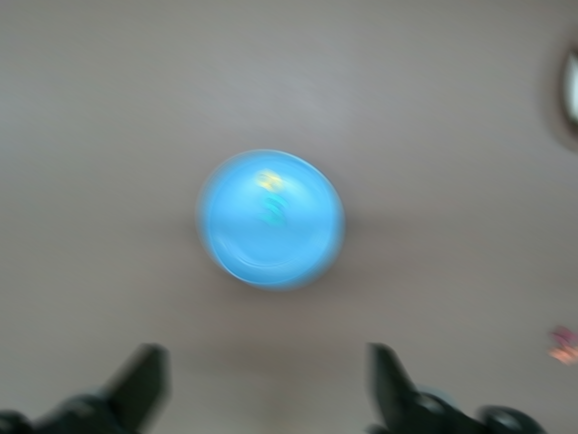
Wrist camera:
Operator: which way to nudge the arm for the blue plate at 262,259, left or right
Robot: left
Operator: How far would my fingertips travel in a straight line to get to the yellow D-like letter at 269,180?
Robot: 368 mm
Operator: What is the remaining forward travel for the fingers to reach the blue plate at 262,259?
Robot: 366 mm
